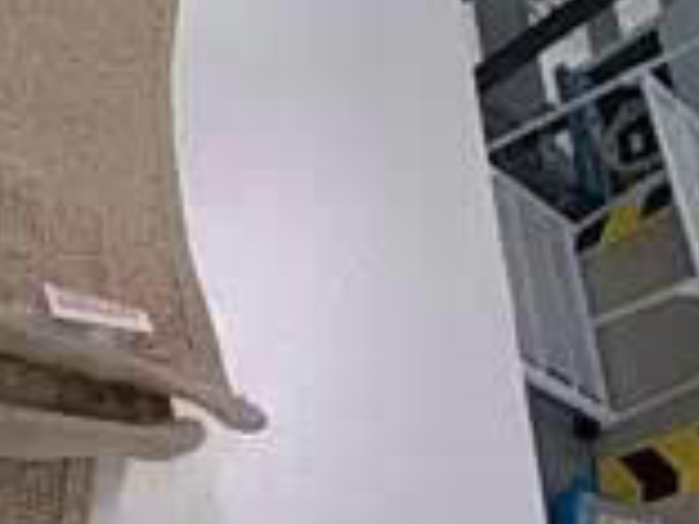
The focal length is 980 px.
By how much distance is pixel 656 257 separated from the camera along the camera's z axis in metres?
2.314

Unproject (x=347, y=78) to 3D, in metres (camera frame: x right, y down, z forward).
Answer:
(-0.002, -0.080, 0.429)

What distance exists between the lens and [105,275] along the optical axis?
0.889 feet

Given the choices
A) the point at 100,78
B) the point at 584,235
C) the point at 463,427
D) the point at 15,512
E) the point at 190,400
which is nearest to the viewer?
the point at 15,512

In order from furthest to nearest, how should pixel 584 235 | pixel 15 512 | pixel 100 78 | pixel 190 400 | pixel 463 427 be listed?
1. pixel 584 235
2. pixel 463 427
3. pixel 100 78
4. pixel 190 400
5. pixel 15 512

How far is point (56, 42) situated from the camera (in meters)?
0.302

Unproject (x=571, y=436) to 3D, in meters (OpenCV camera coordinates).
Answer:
(0.484, 0.387, 2.171)

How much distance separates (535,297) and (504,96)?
27.56 inches

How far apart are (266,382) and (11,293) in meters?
0.089

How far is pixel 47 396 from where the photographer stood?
0.238 meters

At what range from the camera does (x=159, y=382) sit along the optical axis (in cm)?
25.4

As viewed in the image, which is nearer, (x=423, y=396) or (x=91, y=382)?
(x=91, y=382)

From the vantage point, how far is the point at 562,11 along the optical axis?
214.1 cm

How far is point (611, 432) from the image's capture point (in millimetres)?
2180

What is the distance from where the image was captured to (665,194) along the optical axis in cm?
235.8

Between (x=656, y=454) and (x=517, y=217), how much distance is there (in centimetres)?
60.5

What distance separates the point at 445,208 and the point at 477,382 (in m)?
0.087

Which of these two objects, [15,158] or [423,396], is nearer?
[15,158]

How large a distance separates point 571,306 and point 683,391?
0.328 metres

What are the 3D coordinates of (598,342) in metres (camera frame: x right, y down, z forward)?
(0.564, 0.187, 2.272)

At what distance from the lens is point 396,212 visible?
404 millimetres

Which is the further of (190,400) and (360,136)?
(360,136)

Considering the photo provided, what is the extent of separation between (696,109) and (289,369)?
227.1 centimetres
